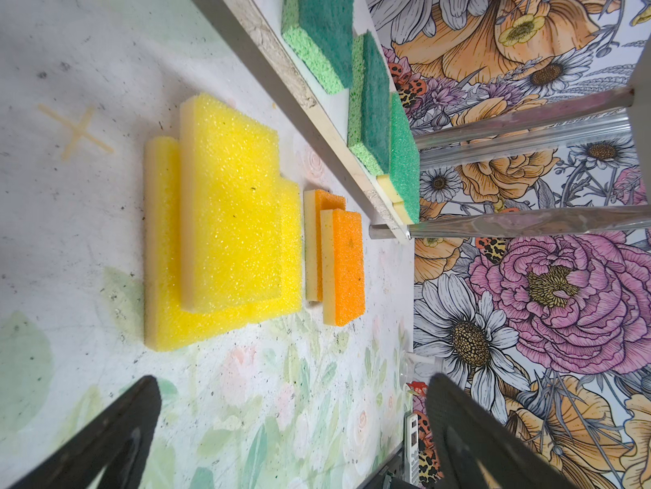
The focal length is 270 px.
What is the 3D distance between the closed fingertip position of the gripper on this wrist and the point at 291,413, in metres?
0.21

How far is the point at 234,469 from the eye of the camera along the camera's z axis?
0.691 feet

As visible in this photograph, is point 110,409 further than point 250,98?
No

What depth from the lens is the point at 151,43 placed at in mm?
158

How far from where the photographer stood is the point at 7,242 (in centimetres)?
10.2

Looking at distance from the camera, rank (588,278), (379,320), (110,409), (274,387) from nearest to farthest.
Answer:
(110,409) < (274,387) < (379,320) < (588,278)

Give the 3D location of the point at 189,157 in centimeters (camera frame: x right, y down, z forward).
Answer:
(-7.7, -4.6, 14.5)

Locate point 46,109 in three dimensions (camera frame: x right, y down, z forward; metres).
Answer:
(-0.132, -0.060, 0.113)

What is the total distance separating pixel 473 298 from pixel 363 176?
642 mm

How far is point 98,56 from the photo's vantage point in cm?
13.2

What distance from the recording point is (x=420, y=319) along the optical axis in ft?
2.77

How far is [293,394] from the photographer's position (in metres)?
0.28

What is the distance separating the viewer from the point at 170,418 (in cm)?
16.6

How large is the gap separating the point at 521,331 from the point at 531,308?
0.192ft

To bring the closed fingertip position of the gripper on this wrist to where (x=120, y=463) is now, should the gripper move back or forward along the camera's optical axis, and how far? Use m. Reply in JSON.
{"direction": "back", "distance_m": 0.020}

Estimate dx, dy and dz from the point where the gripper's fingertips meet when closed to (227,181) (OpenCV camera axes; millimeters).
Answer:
(-47, -83, 62)

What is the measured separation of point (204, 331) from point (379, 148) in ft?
0.74

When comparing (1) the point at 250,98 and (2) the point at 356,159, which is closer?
(1) the point at 250,98

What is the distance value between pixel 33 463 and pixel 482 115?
3.058ft

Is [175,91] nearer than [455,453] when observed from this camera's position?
No

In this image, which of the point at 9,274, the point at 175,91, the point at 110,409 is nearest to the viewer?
the point at 110,409

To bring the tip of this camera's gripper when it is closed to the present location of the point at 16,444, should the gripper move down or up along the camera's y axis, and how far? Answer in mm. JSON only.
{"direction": "down", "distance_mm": 32}

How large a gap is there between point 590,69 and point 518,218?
1.537 ft

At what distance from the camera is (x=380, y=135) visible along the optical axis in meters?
0.28

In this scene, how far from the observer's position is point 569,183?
77.4 cm

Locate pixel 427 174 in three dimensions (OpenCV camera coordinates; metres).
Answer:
(0.328, -0.220, 0.946)

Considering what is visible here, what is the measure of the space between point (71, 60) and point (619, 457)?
98.7cm
